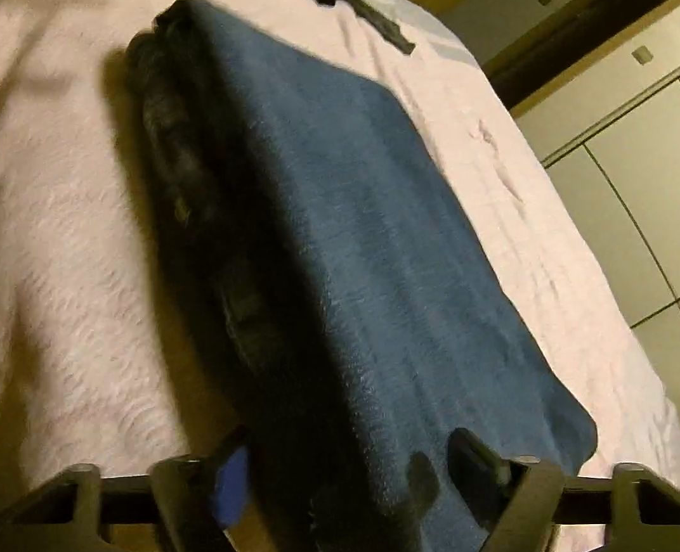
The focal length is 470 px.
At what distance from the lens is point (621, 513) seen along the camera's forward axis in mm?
60

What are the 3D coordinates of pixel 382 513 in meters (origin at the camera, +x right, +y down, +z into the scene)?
(0.010, 0.058, 0.104)

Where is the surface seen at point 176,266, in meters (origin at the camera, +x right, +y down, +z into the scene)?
(-0.060, -0.004, 0.165)

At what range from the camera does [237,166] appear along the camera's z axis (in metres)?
0.144

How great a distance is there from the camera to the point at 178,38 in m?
0.191

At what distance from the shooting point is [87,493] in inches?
2.77

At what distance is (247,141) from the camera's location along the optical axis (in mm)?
144

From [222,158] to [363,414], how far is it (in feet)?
0.304

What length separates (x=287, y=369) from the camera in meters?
0.126

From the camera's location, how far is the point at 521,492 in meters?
0.074

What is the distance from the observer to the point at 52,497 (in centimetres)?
6.7

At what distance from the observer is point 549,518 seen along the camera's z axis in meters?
0.064

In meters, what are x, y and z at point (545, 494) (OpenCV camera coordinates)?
(0.037, 0.039, 0.072)
